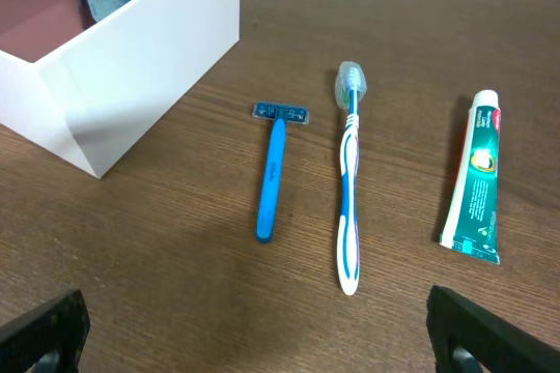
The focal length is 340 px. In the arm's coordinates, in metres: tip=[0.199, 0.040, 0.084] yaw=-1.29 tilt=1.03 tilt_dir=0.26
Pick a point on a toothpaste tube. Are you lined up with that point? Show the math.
Toothpaste tube: at (470, 229)
Spot straight below the gripper: (240, 356)
Gap right in the picture ≈ 0.141 m
Gap up in the picture ≈ 0.071 m
Picture right, in the arm's axes = (cos(yaw), sin(yaw)) = (cos(-1.29), sin(-1.29)) = (0.277, -0.961)
Picture up, in the arm's axes = (-sin(yaw), cos(yaw)) = (0.961, 0.277)
Move = gap right × picture right + gap up × picture up = 0.141 × (0.277, -0.961) + 0.071 × (0.961, 0.277) = (0.107, -0.116) m
Target = tip + move = (0.199, 0.040) + (0.107, -0.116) = (0.306, -0.076) m
Length of the move = √(0.107² + (-0.116)²) = 0.158 m
Lined up (within 0.02 m)? 0.158 ≥ 0.02, so no
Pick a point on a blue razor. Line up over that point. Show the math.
Blue razor: at (285, 114)
Spot straight below the gripper: (240, 356)
Gap right in the picture ≈ 0.030 m
Gap up in the picture ≈ 0.167 m
Picture right, in the arm's axes = (cos(yaw), sin(yaw)) = (cos(-1.29), sin(-1.29)) = (0.277, -0.961)
Picture up, in the arm's axes = (-sin(yaw), cos(yaw)) = (0.961, 0.277)
Move = gap right × picture right + gap up × picture up = 0.030 × (0.277, -0.961) + 0.167 × (0.961, 0.277) = (0.169, 0.017) m
Target = tip + move = (0.199, 0.040) + (0.169, 0.017) = (0.368, 0.057) m
Length of the move = √(0.169² + 0.017²) = 0.170 m
Lined up already (within 0.02 m)? 0.170 ≥ 0.02, so no
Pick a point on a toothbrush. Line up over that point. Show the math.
Toothbrush: at (350, 84)
Spot straight below the gripper: (240, 356)
Gap right in the picture ≈ 0.081 m
Gap up in the picture ≈ 0.189 m
Picture right, in the arm's axes = (cos(yaw), sin(yaw)) = (cos(-1.29), sin(-1.29)) = (0.277, -0.961)
Picture up, in the arm's axes = (-sin(yaw), cos(yaw)) = (0.961, 0.277)
Move = gap right × picture right + gap up × picture up = 0.081 × (0.277, -0.961) + 0.189 × (0.961, 0.277) = (0.204, -0.025) m
Target = tip + move = (0.199, 0.040) + (0.204, -0.025) = (0.403, 0.015) m
Length of the move = √(0.204² + (-0.025)²) = 0.206 m
Lined up already (within 0.02 m)? 0.206 ≥ 0.02, so no
